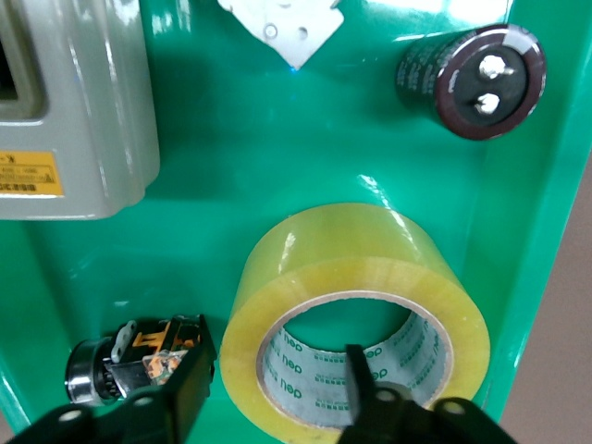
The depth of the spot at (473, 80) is 9.7 cm.
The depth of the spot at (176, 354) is 17.2 cm.
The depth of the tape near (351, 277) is 12.8 cm.
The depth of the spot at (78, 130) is 10.3 cm.
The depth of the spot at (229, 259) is 17.8 cm.
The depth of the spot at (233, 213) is 16.7 cm.
